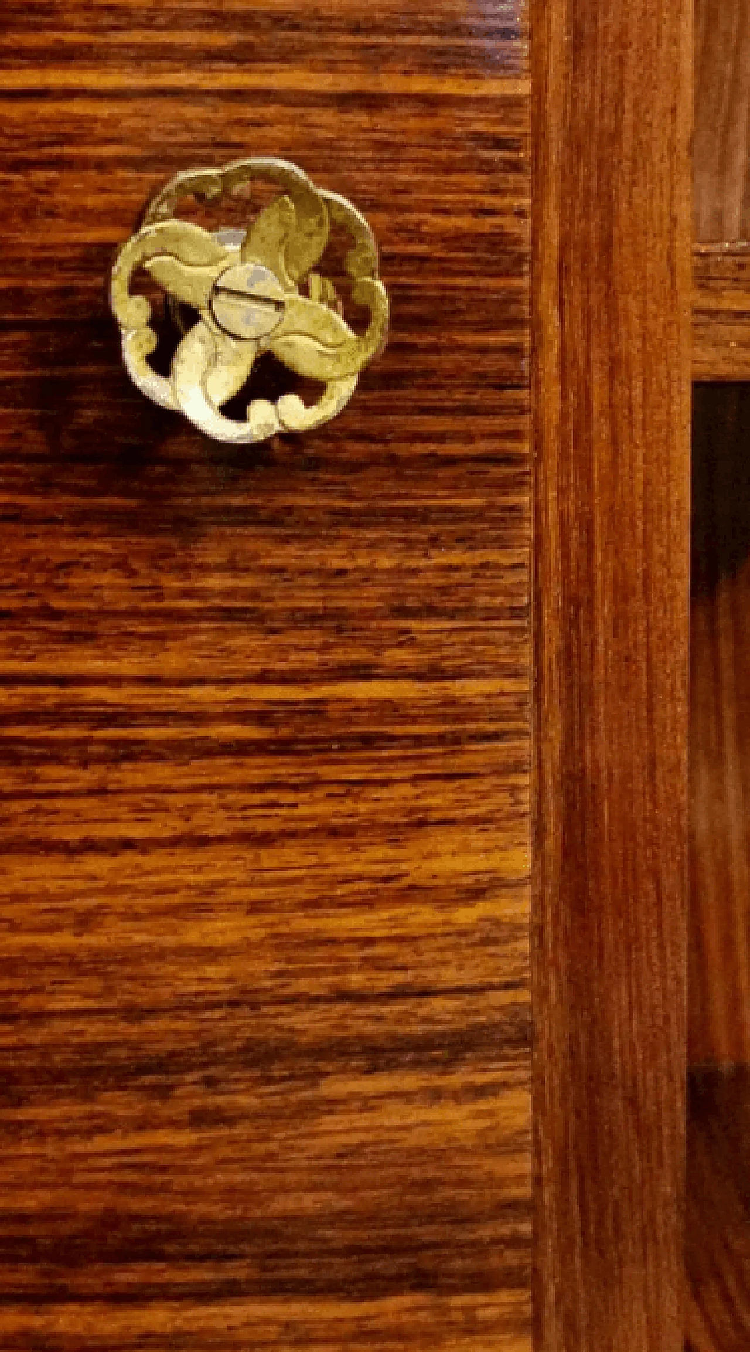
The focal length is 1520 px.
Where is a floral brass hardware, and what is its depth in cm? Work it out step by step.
Position in the image: (249, 302)
Edge pixels: (219, 169), (279, 431)
Size in pixels = sqrt((279 - 219)^2 + (431 - 169)^2) = 269 px
Actual size: about 3.5 cm
Distance from the camera = focal length * actual size / size in pixels = 1520 * 3.5 / 269 = 19.8 cm
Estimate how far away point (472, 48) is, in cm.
20.5
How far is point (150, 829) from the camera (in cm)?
21.2
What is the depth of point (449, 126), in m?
0.21
